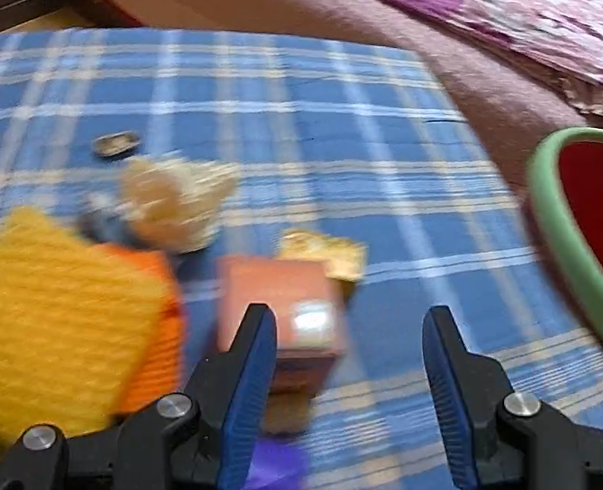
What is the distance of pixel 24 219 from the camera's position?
162 mm

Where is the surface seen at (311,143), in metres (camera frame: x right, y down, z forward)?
(0.007, -0.069, 0.317)

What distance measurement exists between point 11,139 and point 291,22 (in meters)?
0.669

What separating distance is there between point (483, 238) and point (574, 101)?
512 mm

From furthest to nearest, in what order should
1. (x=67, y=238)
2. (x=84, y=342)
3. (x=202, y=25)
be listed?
(x=202, y=25)
(x=67, y=238)
(x=84, y=342)

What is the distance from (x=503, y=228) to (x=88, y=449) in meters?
0.289

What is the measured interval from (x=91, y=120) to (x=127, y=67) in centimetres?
7.2

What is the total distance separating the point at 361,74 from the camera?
1.287ft

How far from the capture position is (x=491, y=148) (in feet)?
2.265

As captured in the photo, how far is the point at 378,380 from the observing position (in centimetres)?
21.6

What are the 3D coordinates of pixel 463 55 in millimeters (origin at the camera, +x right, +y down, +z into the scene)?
(263, -311, 692)

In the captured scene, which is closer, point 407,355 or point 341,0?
point 407,355

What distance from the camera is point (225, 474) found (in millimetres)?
73

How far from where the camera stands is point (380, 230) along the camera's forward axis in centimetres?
27.8

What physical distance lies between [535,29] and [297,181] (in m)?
0.618

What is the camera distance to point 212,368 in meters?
0.095

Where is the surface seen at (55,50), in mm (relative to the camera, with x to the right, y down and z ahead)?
(-216, -158, 337)

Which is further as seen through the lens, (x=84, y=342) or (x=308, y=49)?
(x=308, y=49)

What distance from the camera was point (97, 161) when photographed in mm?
271

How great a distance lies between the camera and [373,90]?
380 mm

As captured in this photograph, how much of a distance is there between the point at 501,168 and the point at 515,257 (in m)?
0.470

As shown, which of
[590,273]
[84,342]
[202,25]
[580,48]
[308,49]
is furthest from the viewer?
[202,25]

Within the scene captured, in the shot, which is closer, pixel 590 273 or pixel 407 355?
pixel 407 355
